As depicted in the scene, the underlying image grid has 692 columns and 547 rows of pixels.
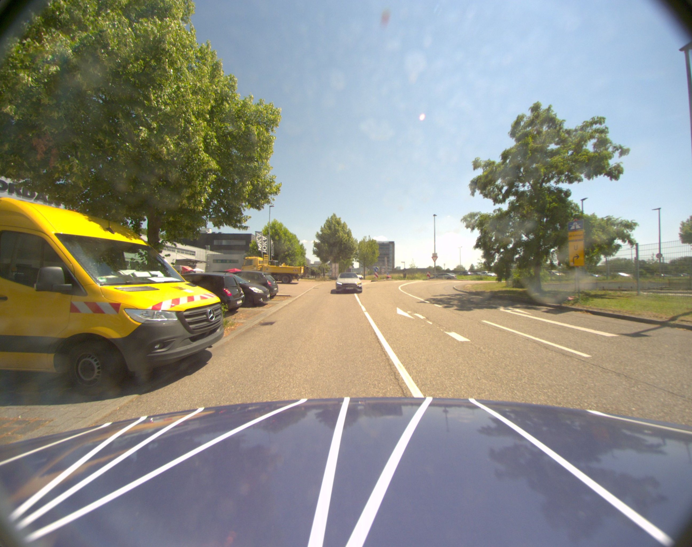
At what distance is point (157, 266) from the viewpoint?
480 centimetres

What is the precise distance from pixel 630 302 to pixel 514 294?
4660 mm

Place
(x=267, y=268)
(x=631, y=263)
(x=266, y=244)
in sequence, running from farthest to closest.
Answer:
(x=266, y=244), (x=267, y=268), (x=631, y=263)

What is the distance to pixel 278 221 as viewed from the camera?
47253 millimetres

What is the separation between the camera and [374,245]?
52.9 metres

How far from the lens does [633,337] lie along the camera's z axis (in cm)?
591

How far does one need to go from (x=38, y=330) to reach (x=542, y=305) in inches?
534

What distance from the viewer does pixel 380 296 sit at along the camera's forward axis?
52.8 ft

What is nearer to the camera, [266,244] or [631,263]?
[631,263]

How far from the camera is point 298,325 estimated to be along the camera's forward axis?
7839mm

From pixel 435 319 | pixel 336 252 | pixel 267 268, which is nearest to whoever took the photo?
pixel 435 319

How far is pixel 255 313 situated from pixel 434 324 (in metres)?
6.78

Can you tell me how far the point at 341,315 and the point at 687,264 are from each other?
11928 millimetres

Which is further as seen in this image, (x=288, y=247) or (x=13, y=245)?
(x=288, y=247)

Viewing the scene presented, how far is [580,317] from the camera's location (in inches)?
304

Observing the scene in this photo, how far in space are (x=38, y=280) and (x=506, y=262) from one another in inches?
582

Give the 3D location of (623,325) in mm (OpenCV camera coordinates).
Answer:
(7428, 1339, 6540)

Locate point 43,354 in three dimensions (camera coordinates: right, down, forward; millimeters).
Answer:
(-3672, 949, 2941)

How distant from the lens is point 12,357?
2944 millimetres

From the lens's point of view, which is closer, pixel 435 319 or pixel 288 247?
pixel 435 319

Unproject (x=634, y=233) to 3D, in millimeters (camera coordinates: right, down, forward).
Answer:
(11397, -1684, 9637)

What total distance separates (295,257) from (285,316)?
3931 cm

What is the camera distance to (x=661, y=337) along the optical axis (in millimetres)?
5769
